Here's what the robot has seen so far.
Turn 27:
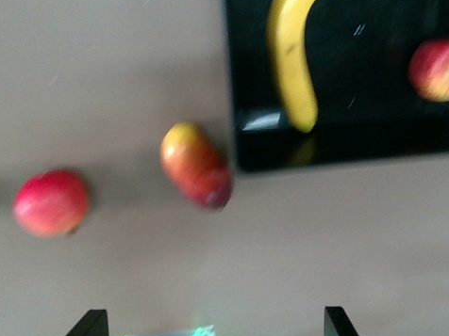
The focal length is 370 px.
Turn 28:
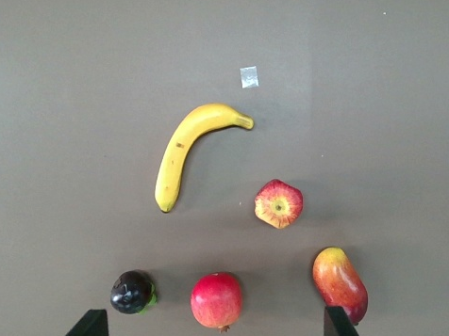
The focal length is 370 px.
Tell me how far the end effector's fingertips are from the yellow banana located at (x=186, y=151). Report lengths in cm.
About 38.2 cm from the yellow banana located at (x=186, y=151).
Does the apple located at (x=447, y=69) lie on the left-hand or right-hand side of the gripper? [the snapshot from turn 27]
right
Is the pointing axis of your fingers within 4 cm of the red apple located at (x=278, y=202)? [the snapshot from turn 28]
No.
